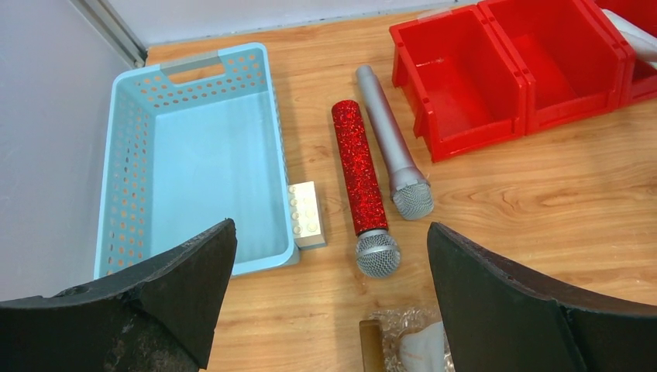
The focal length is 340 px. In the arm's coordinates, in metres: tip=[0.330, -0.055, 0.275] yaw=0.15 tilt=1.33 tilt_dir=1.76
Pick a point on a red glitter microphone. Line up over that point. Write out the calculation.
Red glitter microphone: pixel (377, 249)
Spot straight below the gripper: (358, 299)
Gap right in the image ≈ 0.024 m
Gap up in the image ≈ 0.045 m
Image right, in the arm's axes = (cos(yaw), sin(yaw)) = (cos(0.15), sin(0.15)) = (0.989, 0.149)
Image up, in the arm's axes = (-sin(yaw), cos(yaw)) = (-0.149, 0.989)
Move = gap right * image right + gap up * image up = 0.024 * (0.989, 0.149) + 0.045 * (-0.149, 0.989) = (0.017, 0.048) m
Goal = tip + move = (0.330, -0.055) + (0.017, 0.048) = (0.347, -0.007) m
Length of the move = sqrt(0.017^2 + 0.048^2) = 0.051 m
Already lined up (within 0.02 m)? 0.051 >= 0.02, so no
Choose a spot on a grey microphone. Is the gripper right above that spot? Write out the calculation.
Grey microphone: pixel (409, 184)
Spot straight below the gripper: (358, 299)
Gap right in the image ≈ 0.063 m
Gap up in the image ≈ 0.120 m
Image right, in the arm's axes = (cos(yaw), sin(yaw)) = (cos(0.15), sin(0.15)) = (0.989, 0.149)
Image up, in the arm's axes = (-sin(yaw), cos(yaw)) = (-0.149, 0.989)
Move = gap right * image right + gap up * image up = 0.063 * (0.989, 0.149) + 0.120 * (-0.149, 0.989) = (0.044, 0.128) m
Goal = tip + move = (0.330, -0.055) + (0.044, 0.128) = (0.374, 0.073) m
Length of the move = sqrt(0.044^2 + 0.128^2) = 0.135 m
Lined up (within 0.02 m)? 0.135 >= 0.02, so no
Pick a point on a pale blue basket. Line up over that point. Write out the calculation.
Pale blue basket: pixel (194, 173)
Spot straight below the gripper: (358, 299)
Gap right in the image ≈ -0.225 m
Gap up in the image ≈ 0.167 m
Image right, in the arm's axes = (cos(yaw), sin(yaw)) = (cos(0.15), sin(0.15)) = (0.989, 0.149)
Image up, in the arm's axes = (-sin(yaw), cos(yaw)) = (-0.149, 0.989)
Move = gap right * image right + gap up * image up = -0.225 * (0.989, 0.149) + 0.167 * (-0.149, 0.989) = (-0.247, 0.132) m
Goal = tip + move = (0.330, -0.055) + (-0.247, 0.132) = (0.083, 0.077) m
Length of the move = sqrt((-0.247)^2 + 0.132^2) = 0.280 m
Already lined up (within 0.02 m)? 0.280 >= 0.02, so no
